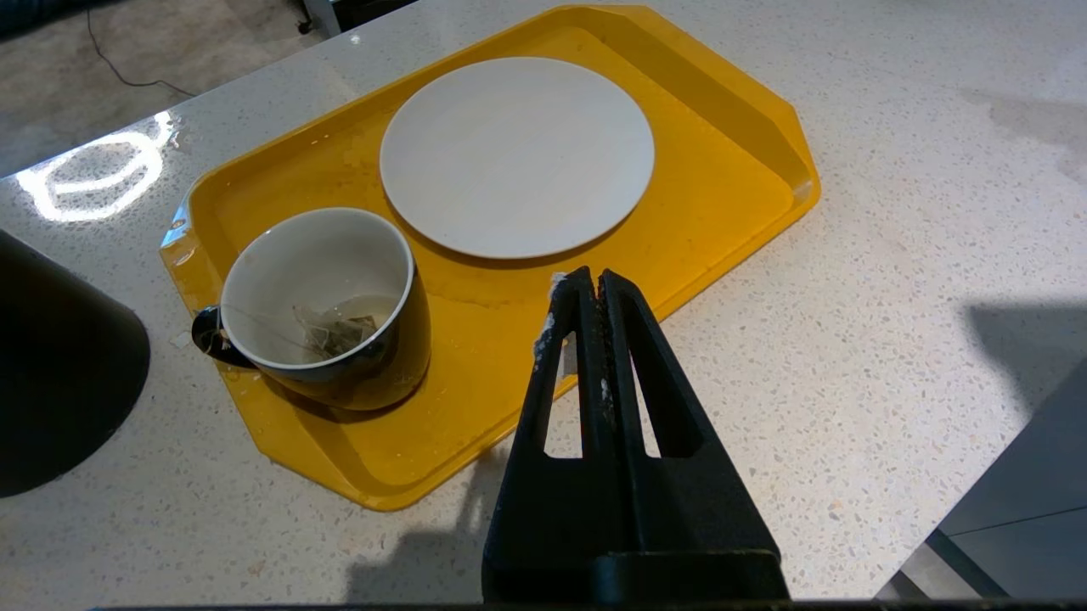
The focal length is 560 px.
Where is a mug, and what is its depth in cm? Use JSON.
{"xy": [329, 260], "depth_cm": 30.3}
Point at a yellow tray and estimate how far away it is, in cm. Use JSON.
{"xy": [734, 185], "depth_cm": 41.6}
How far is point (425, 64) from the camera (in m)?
0.492
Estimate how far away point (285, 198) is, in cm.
41.4
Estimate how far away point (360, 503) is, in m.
0.288
